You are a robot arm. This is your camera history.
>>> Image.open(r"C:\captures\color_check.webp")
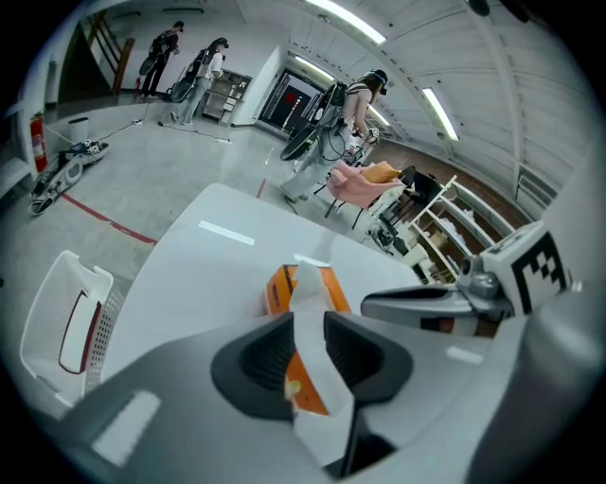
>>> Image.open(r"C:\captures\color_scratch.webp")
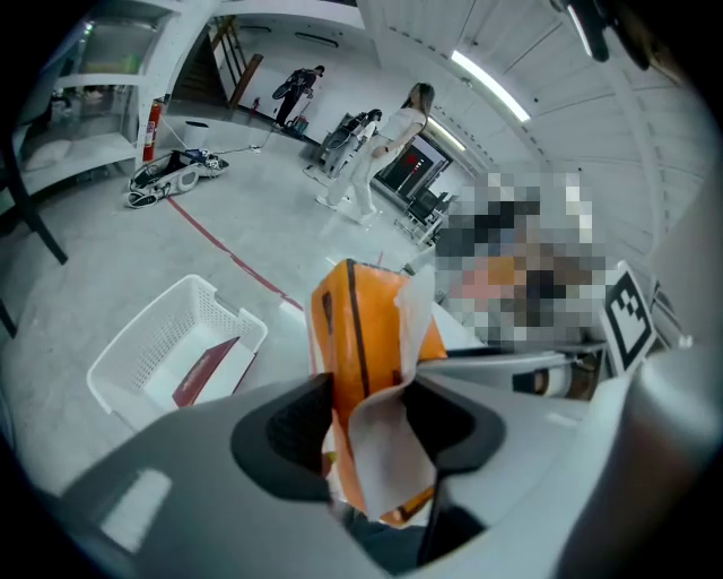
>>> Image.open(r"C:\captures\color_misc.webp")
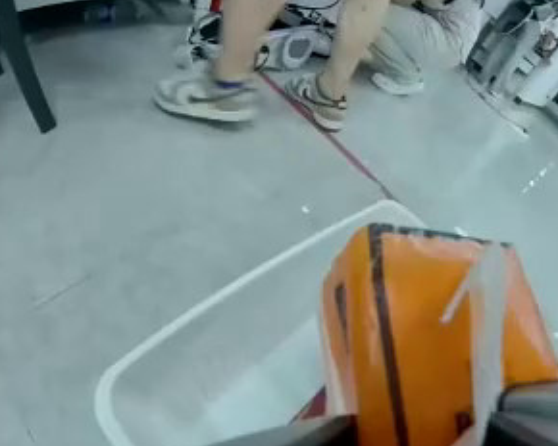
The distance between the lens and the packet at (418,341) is 9 centimetres.
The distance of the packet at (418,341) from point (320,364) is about 34 centimetres.
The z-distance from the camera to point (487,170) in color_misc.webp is 102 centimetres.
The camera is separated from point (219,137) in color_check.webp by 177 centimetres.
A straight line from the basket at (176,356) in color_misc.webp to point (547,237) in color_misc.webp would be 125 centimetres long.
